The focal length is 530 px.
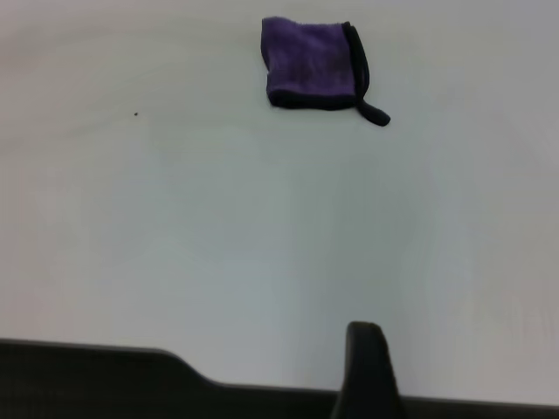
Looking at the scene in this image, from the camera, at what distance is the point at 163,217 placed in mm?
517

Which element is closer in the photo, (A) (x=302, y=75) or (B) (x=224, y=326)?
(B) (x=224, y=326)

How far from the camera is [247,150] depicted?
552 millimetres

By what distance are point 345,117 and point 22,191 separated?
0.34 m

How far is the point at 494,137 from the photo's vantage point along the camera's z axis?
55.9 cm

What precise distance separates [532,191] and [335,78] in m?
0.23

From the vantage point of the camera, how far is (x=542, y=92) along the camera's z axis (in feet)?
1.92

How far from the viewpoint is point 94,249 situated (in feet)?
1.65

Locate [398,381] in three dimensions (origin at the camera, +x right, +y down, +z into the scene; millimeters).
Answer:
(104, 140, 448)

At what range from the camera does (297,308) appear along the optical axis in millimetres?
476

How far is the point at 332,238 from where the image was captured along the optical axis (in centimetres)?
50.7

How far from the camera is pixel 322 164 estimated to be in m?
0.54

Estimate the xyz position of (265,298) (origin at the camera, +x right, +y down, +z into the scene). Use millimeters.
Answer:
(-8, 77, 480)

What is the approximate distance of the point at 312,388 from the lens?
1.456 ft

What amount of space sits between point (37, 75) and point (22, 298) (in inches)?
10.24

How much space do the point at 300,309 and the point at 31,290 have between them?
0.797 ft

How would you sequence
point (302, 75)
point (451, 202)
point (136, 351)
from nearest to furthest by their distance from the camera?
1. point (136, 351)
2. point (451, 202)
3. point (302, 75)

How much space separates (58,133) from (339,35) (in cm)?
32.3

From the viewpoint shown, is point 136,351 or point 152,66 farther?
point 152,66

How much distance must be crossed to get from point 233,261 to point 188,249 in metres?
0.04

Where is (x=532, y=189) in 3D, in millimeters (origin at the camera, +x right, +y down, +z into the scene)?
(255, -24, 532)

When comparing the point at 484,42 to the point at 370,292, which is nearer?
the point at 370,292

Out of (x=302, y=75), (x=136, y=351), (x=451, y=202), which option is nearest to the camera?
(x=136, y=351)
